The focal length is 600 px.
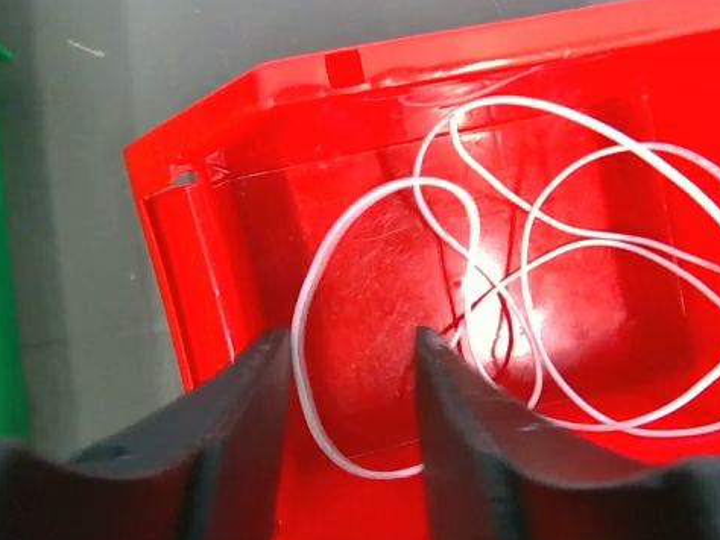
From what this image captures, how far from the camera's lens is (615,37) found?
4.73 inches

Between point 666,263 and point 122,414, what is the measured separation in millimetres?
186

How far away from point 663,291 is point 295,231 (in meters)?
0.128

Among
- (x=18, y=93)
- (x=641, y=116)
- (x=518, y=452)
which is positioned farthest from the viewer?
(x=641, y=116)

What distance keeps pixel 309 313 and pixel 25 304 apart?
8.8 centimetres

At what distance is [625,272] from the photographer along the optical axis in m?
0.204

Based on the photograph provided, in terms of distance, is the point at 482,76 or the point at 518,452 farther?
the point at 482,76

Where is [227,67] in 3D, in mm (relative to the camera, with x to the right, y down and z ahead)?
(-42, -64, 185)

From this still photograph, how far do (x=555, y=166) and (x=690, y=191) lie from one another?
42mm

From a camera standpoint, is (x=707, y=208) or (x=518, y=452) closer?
(x=518, y=452)

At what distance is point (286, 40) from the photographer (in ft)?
0.615

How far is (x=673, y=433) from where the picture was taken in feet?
0.622

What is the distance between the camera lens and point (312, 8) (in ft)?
0.617

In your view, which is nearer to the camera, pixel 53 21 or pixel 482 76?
pixel 482 76

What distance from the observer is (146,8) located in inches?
7.12

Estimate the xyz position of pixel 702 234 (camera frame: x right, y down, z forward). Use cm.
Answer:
(11.0, -1.2, 19.3)

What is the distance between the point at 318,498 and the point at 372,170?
104mm

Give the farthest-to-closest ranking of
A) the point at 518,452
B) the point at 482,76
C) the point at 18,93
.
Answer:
the point at 18,93
the point at 482,76
the point at 518,452

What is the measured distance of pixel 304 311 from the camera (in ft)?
0.620

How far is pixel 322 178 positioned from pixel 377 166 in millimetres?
18

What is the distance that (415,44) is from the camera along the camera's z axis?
0.376ft

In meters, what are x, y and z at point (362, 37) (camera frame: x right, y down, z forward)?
(0.001, -0.075, 0.191)

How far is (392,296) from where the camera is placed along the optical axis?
0.636 feet
